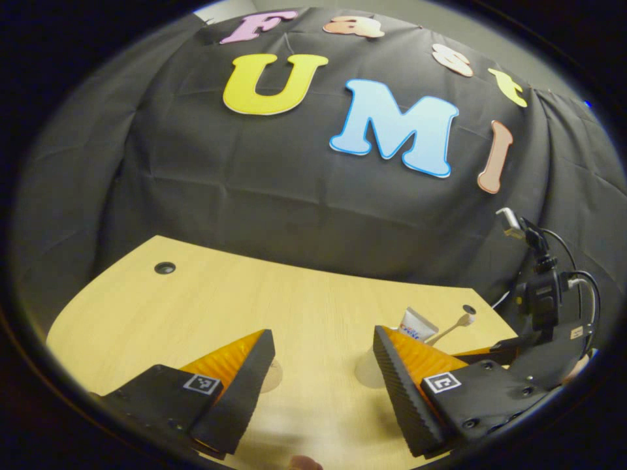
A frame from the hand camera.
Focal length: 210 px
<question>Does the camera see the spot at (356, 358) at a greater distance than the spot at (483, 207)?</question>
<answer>No</answer>
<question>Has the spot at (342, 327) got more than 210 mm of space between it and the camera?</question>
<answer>Yes</answer>
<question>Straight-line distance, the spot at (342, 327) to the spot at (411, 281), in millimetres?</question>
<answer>487</answer>
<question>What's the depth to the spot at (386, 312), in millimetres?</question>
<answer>482</answer>
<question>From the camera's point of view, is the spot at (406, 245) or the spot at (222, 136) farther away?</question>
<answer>spot at (406, 245)</answer>
